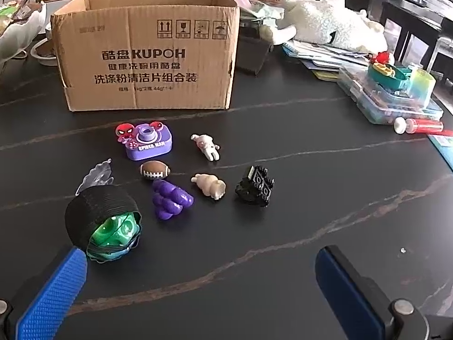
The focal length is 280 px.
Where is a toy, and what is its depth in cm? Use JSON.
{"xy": [146, 140], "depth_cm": 31.6}
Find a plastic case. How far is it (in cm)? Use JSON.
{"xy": [379, 104], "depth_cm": 38.4}
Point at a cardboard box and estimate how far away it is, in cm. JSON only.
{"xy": [156, 46], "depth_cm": 32.4}
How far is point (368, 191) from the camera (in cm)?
29.7
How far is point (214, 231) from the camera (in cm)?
25.8
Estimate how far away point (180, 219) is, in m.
0.266
